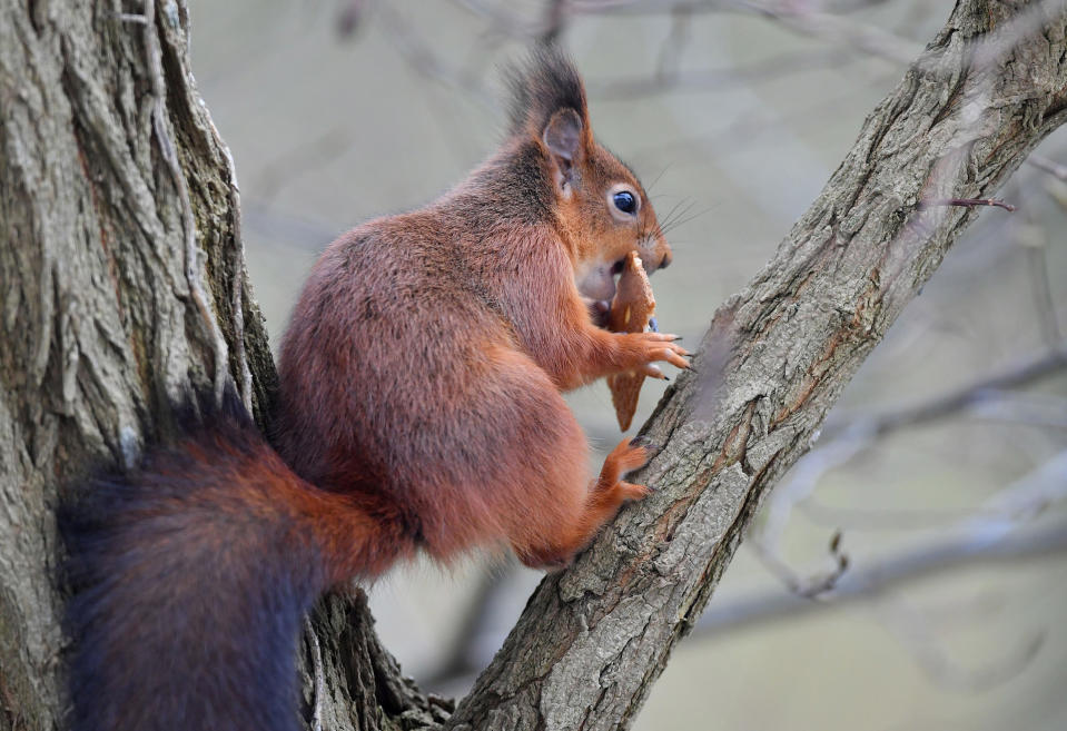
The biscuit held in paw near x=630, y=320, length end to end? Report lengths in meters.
~0.069 meters

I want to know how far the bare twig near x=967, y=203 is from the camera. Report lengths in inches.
~19.5 inches

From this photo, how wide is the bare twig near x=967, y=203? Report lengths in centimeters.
~0.3 centimeters

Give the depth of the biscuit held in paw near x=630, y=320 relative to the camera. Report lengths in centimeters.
~61.3 centimeters

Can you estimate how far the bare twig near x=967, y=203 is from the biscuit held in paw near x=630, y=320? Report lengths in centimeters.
~15.6 centimeters

